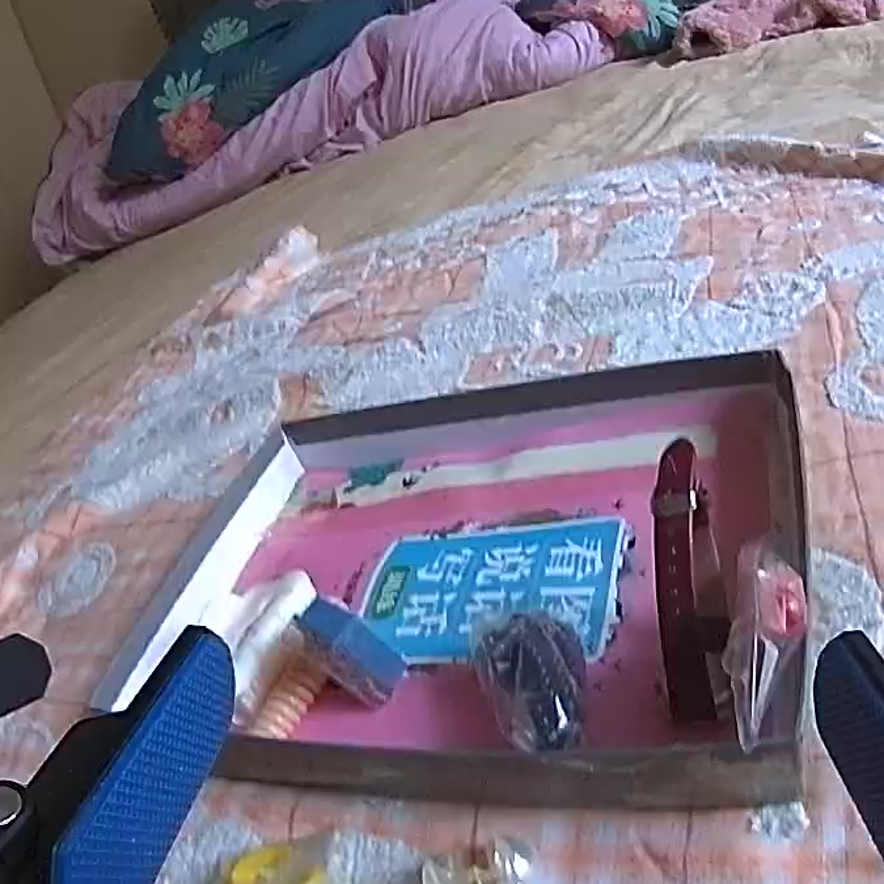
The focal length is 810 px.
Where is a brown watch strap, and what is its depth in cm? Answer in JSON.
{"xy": [686, 561], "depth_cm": 26.2}
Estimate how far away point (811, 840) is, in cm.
21.9
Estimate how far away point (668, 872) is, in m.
0.228
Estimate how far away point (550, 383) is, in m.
0.432
